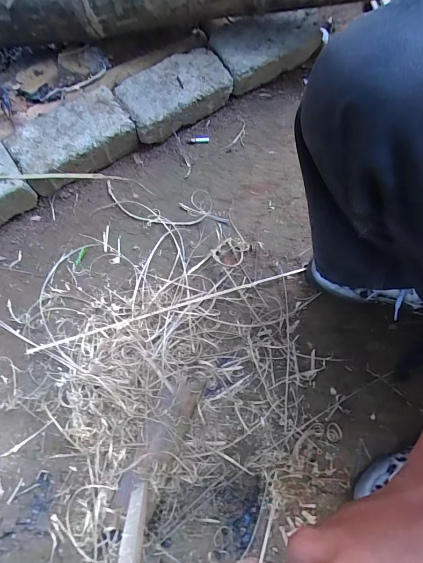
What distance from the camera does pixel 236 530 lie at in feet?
1.612

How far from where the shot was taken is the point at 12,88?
613mm

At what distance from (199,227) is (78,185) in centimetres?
24.0

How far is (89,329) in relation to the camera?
533 mm

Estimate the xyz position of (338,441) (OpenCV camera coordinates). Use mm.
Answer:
(199, 250, 526)

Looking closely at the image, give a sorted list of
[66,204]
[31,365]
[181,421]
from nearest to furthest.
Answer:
[181,421] < [31,365] < [66,204]

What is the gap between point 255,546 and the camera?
486 mm

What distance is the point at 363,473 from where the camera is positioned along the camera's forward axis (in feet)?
1.639

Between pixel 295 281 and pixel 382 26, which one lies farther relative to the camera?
pixel 295 281

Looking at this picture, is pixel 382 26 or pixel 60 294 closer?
pixel 382 26

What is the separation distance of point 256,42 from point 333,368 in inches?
23.92

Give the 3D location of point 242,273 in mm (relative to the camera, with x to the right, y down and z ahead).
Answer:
(56, -15, 596)

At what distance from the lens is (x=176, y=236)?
1.989 ft

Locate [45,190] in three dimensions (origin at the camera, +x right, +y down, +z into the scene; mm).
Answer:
(-299, -164, 606)

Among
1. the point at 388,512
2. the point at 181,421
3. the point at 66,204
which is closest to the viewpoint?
the point at 388,512

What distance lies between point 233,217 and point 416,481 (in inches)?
19.24

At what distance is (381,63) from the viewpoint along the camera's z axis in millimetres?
207

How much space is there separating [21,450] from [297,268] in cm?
54.0

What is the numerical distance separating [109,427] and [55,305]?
22.2 cm

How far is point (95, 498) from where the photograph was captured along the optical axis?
19.42 inches

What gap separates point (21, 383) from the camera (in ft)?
1.779

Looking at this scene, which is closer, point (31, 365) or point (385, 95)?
point (385, 95)

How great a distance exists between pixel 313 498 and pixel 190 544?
0.626ft
